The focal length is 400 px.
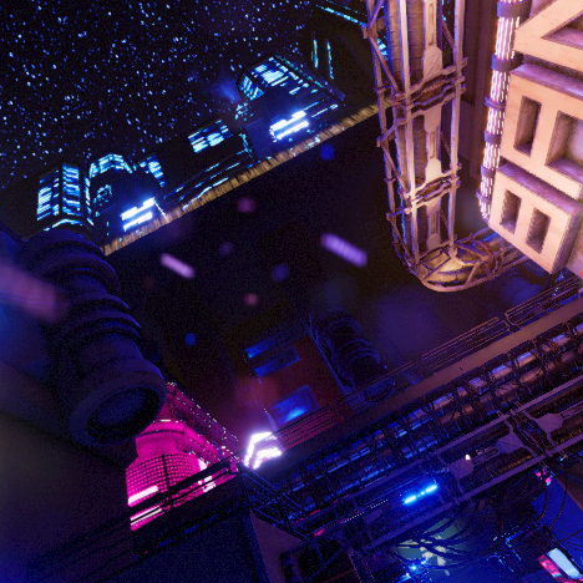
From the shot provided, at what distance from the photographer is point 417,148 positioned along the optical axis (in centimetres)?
1825

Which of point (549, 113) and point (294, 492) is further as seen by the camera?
point (294, 492)

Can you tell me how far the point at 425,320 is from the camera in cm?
7822

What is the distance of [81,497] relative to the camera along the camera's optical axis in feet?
35.6

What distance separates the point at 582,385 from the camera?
23.2m

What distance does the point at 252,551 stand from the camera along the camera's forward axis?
6.97 m

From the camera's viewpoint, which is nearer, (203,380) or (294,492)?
(294,492)

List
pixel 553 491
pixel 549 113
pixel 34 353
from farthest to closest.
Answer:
pixel 553 491 → pixel 549 113 → pixel 34 353

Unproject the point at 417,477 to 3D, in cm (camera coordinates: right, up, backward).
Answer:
(641, -960, -2264)

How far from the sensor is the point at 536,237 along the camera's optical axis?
17.3 m

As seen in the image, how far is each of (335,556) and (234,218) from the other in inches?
2789

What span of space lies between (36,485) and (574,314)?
82.5 feet

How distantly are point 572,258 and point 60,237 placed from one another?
63.3 feet

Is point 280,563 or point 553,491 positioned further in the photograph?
point 553,491

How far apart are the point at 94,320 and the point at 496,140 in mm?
16782

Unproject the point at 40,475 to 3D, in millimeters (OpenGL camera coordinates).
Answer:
(-6303, -4551, -9716)

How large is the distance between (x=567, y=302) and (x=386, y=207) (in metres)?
48.7

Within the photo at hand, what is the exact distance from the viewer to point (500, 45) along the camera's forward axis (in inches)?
556

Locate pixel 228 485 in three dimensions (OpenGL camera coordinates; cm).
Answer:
(-355, -1031, -2215)

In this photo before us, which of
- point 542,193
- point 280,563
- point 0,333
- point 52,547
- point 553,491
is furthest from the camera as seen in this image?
point 553,491

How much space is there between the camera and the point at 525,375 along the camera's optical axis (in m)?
23.9

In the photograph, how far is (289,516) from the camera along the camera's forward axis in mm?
22889

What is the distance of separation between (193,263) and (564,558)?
205ft
